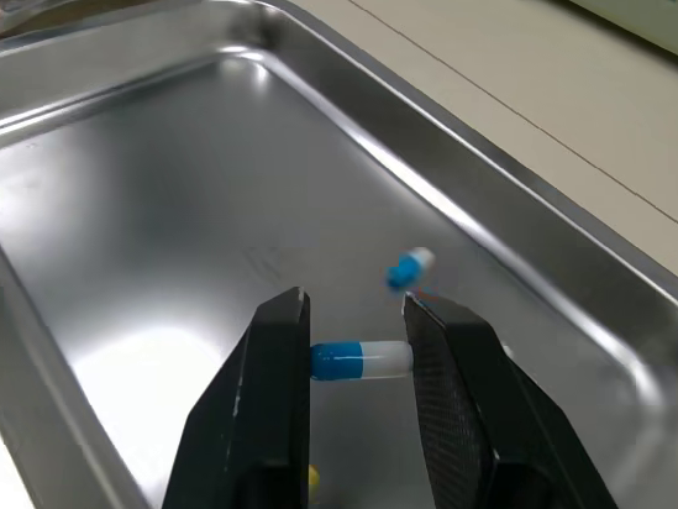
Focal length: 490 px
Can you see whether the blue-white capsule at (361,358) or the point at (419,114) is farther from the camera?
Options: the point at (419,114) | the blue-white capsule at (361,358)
the point at (419,114)
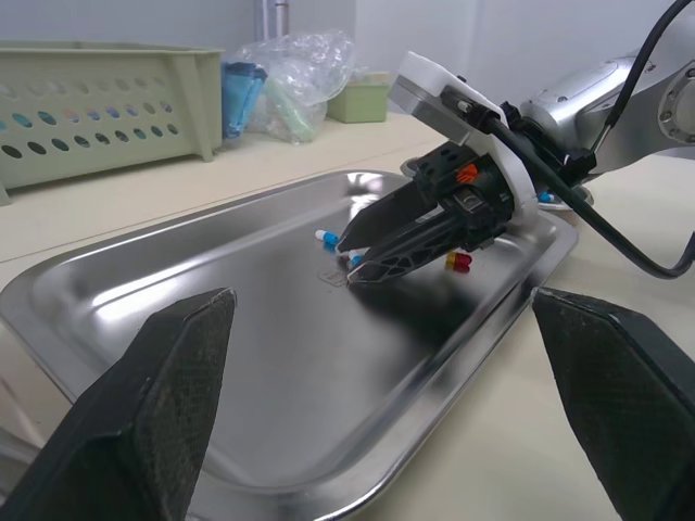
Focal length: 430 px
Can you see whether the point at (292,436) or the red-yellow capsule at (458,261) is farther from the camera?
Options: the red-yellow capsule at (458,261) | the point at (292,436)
the red-yellow capsule at (458,261)
